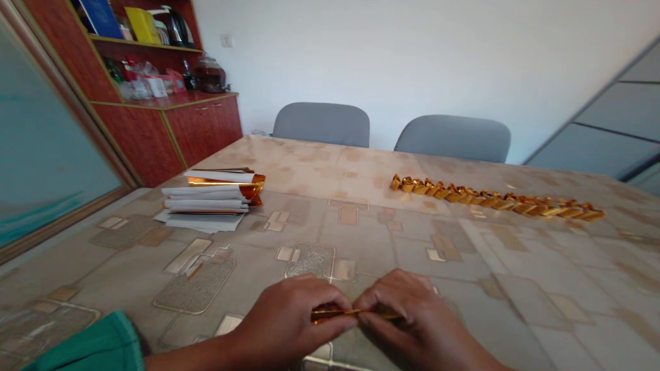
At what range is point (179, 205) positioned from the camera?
13.02 inches

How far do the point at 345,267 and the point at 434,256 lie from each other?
15.2 cm

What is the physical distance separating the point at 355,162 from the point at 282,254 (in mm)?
422

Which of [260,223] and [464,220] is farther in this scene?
[464,220]

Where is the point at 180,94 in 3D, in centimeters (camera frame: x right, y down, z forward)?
(-109.7, -88.7, 133.7)

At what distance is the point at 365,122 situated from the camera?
2.745ft

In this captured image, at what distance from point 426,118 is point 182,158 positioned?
1.365 meters

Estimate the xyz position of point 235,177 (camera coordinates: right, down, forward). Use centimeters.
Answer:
(-18.5, -2.2, 38.1)

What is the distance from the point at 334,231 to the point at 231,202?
7.68 inches

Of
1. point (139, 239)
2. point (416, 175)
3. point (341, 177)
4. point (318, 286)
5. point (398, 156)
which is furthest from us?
point (398, 156)

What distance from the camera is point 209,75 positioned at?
1294 millimetres

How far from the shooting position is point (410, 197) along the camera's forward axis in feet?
1.670

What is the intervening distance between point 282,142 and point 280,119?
0.523 ft

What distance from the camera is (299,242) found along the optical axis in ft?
1.137

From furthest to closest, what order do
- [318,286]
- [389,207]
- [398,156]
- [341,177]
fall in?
[398,156], [341,177], [389,207], [318,286]

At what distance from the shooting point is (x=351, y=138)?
0.833 m

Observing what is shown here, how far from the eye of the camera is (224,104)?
141.1 cm

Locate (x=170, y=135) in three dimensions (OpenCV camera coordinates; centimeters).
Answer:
(-90.6, -37.9, 105.9)

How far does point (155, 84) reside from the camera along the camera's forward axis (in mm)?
1043

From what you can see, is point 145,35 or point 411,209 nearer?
point 411,209

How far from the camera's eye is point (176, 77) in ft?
4.155

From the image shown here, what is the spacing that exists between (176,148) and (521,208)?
5.033 feet
